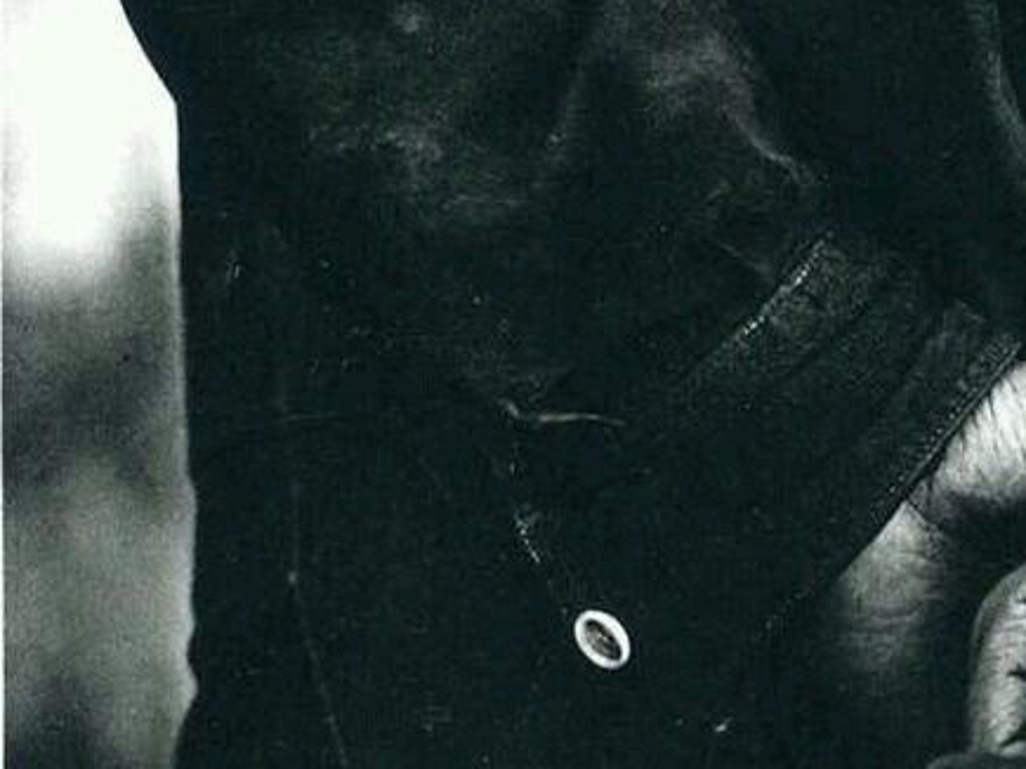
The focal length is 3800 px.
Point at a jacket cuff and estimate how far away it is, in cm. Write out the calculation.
Location: (751, 475)
Endpoints: (571, 642), (942, 300)
Size in pixels = √((942 - 571)² + (642 - 300)²) = 505 px
Physical size ≈ 12.6 cm
Distance from the camera = focal length × physical size / size in pixels = 3800 × 12.6 / 505 = 94.8 cm
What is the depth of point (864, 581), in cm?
95.8
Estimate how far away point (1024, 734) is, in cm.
94.9
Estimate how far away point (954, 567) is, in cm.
96.7
